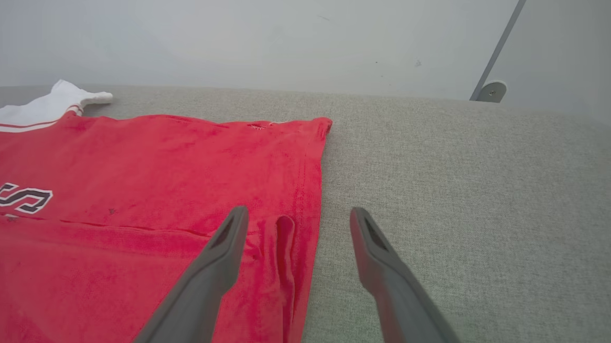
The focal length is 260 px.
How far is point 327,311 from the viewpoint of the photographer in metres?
0.15

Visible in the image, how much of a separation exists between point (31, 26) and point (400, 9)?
0.70 metres

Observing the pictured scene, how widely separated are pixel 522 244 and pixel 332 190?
0.437ft

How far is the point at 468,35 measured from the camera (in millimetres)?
374

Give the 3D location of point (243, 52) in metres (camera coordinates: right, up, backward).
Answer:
(-0.111, 0.211, -0.448)

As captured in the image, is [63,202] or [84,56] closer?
[63,202]

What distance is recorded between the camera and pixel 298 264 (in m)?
0.16

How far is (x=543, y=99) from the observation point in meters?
0.44

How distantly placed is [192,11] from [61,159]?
0.31m

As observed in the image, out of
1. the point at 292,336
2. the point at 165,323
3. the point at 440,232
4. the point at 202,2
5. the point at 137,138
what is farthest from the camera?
the point at 202,2

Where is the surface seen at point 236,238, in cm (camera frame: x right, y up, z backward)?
(-2.4, -2.3, -8.8)

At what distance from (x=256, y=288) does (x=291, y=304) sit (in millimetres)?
23

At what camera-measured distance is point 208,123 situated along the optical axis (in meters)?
0.25

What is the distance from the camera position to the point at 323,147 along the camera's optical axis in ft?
0.71

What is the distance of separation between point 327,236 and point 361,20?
0.34 m

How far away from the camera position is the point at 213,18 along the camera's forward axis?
40.9 cm

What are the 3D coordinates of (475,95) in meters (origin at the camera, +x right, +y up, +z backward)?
(0.291, 0.130, -0.447)

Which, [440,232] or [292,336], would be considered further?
[440,232]

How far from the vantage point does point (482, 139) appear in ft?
0.79

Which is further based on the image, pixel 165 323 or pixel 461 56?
pixel 461 56

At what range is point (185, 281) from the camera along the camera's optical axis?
0.07 metres

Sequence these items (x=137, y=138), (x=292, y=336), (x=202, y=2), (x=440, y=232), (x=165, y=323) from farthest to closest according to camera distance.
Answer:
1. (x=202, y=2)
2. (x=137, y=138)
3. (x=440, y=232)
4. (x=292, y=336)
5. (x=165, y=323)

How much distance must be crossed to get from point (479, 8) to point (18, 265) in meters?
0.55
